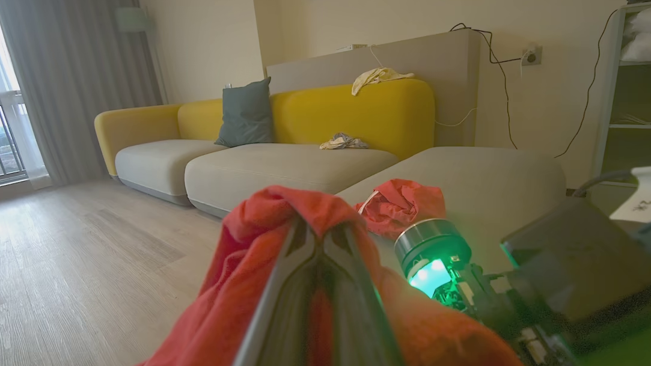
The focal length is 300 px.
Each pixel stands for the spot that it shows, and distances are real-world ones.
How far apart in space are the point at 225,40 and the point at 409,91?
1849 mm

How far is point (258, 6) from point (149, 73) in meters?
1.80

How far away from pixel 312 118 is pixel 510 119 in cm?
108.1

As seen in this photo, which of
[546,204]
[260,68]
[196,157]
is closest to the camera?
[546,204]

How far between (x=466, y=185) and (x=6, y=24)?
146.08 inches

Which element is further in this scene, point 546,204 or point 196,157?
point 196,157

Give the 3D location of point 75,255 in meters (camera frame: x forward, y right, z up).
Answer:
(1.399, -1.204, -0.351)

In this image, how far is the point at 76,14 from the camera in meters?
2.69

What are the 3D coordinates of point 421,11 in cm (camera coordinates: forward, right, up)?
(171.9, 57.1, 102.7)

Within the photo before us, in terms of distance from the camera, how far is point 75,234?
164.6 centimetres

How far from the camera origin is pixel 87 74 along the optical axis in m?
2.82

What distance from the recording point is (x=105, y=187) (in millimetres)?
2541

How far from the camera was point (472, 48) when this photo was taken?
137.9 cm

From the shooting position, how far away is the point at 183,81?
3047 millimetres

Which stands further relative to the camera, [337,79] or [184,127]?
[184,127]

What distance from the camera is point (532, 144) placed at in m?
1.51

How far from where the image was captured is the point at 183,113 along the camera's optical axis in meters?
2.58

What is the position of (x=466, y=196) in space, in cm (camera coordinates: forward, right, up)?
(71.8, 34.5, -3.4)

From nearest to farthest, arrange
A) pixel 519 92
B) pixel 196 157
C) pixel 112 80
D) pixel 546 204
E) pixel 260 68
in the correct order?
pixel 546 204 < pixel 519 92 < pixel 196 157 < pixel 260 68 < pixel 112 80

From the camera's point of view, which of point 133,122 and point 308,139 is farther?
point 133,122

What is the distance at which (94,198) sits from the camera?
2293 millimetres

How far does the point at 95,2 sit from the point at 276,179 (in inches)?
125.32

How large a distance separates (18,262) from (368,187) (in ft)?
5.69
